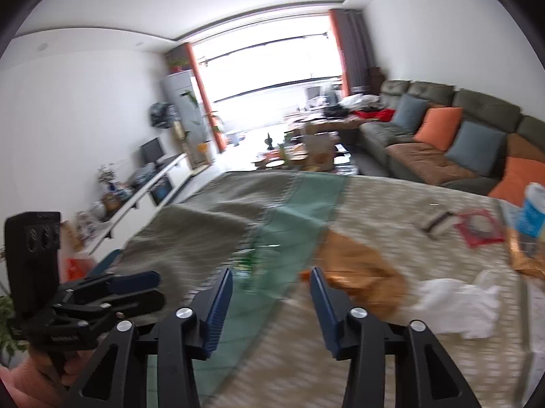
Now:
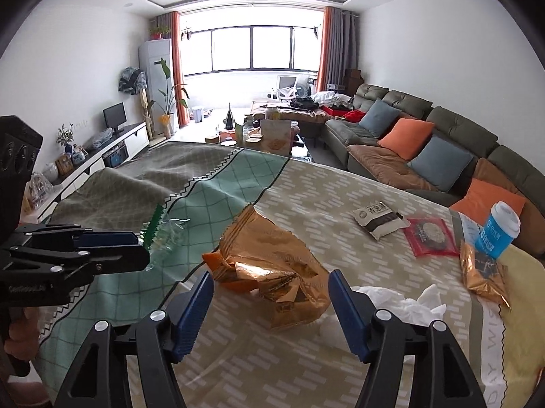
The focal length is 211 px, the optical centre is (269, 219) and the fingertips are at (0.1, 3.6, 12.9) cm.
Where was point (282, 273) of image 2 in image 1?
[369, 279]
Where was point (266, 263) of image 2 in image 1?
[353, 273]
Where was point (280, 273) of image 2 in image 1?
[367, 279]
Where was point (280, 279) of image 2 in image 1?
[369, 284]
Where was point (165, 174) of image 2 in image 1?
[238, 205]
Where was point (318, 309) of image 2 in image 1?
[396, 303]
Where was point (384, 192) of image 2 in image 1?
[435, 194]
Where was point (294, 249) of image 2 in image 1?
[372, 258]
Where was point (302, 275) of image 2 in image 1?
[383, 278]
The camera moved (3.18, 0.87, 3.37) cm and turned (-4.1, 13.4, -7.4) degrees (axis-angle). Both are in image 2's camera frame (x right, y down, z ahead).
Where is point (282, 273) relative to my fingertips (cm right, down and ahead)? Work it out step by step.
In image 1: (369, 279)
Lens distortion: too large to triangulate
Depth by eye ≈ 13.0 cm
Right of the camera = (x − centre x) × depth ÷ focal length = (282 − 269) × 13.0 ÷ 211 = 0.8 cm
Down from the camera = (y − centre y) × depth ÷ focal length = (273 − 219) × 13.0 ÷ 211 = 3.3 cm
From the fingertips = (right, down, depth) − fingertips = (0.8, 3.3, 13.0) − (0.1, 3.6, 12.9) = (0.7, -0.3, 0.1) cm
Between the fingers? yes
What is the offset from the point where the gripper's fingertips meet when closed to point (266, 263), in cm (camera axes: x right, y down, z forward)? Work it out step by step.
In image 1: (353, 273)
Lens distortion: too large to triangulate
Depth by eye ≈ 13.8 cm
Right of the camera = (x − centre x) × depth ÷ focal length = (266 − 269) × 13.8 ÷ 211 = -0.2 cm
Down from the camera = (y − centre y) × depth ÷ focal length = (263 − 219) × 13.8 ÷ 211 = 2.9 cm
From the fingertips = (right, down, depth) − fingertips = (-0.2, 2.9, 13.8) − (0.1, 3.6, 12.9) = (-0.3, -0.7, 0.9) cm
Between the fingers? maybe
